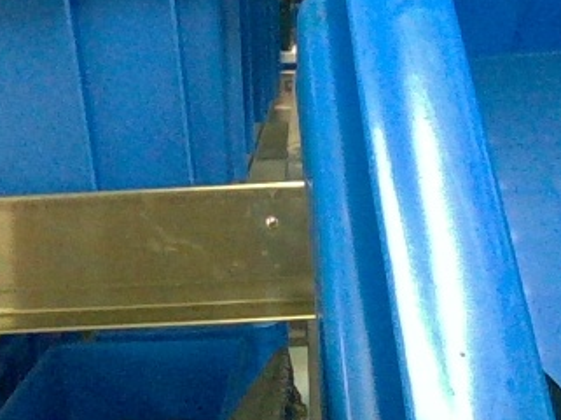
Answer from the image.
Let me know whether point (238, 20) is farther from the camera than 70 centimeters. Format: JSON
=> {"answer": false}
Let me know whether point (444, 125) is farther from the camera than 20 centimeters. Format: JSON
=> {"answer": false}
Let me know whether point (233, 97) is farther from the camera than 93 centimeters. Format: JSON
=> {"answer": false}
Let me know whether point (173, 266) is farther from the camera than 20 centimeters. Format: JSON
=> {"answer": true}
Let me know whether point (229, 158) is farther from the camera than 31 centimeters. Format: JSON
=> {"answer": true}
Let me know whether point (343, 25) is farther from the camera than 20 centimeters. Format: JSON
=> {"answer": false}
